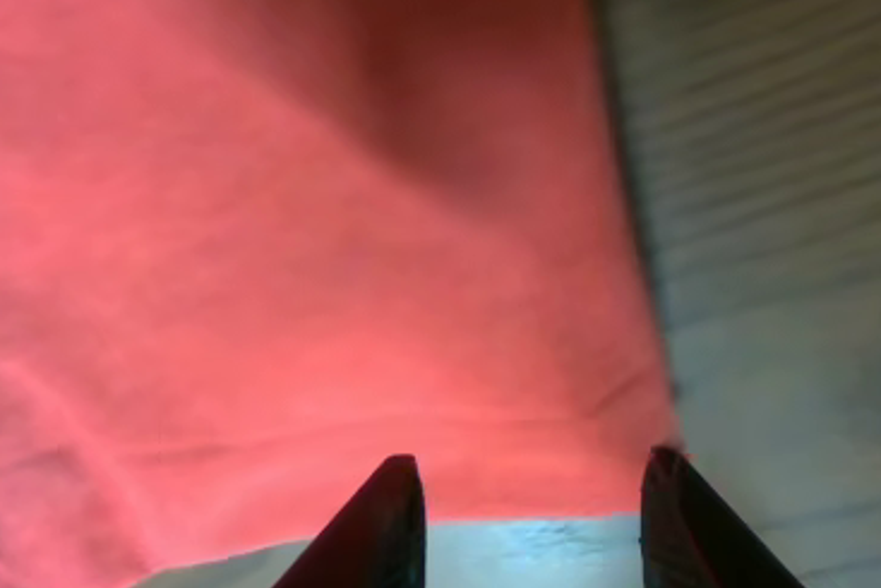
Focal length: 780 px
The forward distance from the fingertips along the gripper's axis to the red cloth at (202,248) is 76 mm.
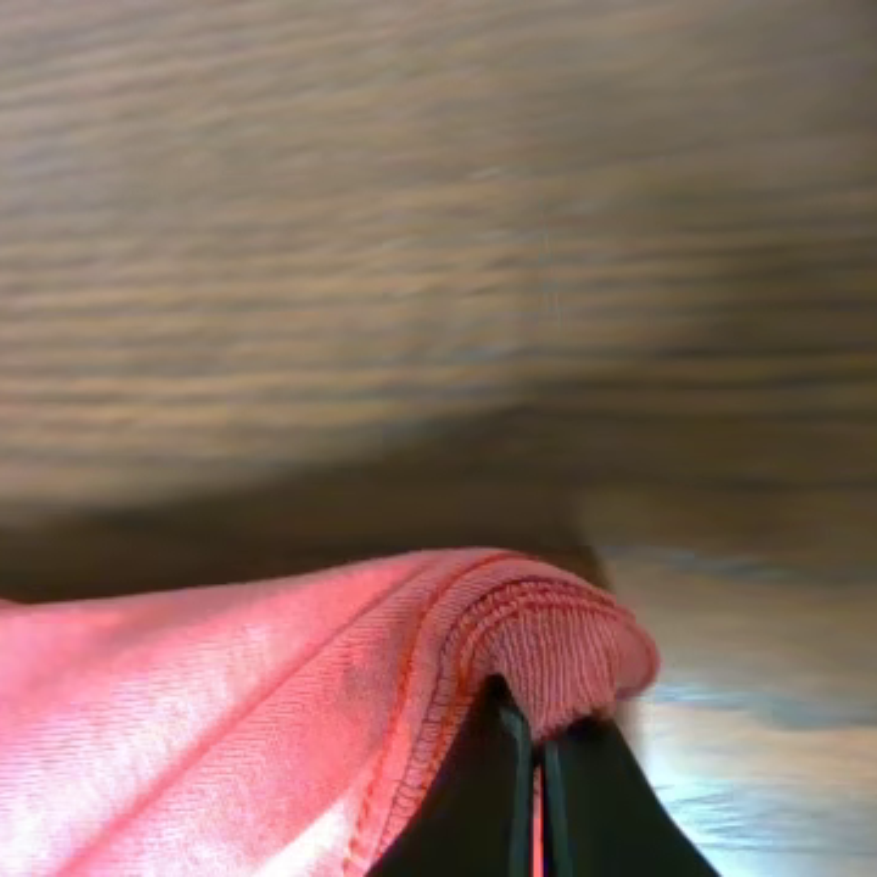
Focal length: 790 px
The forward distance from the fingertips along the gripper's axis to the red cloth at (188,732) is 41 mm.
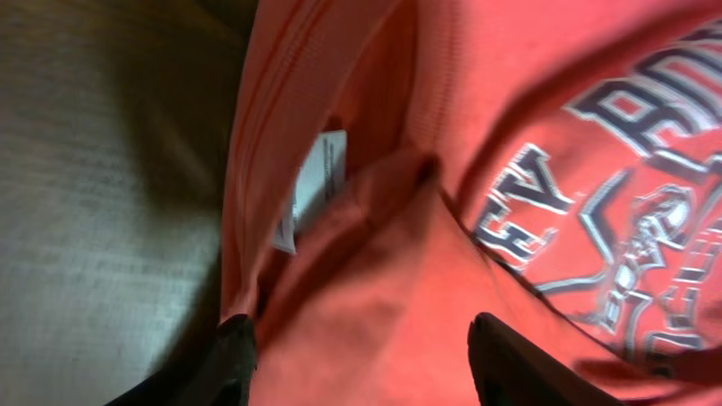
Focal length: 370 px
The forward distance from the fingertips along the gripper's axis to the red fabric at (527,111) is 73 mm.
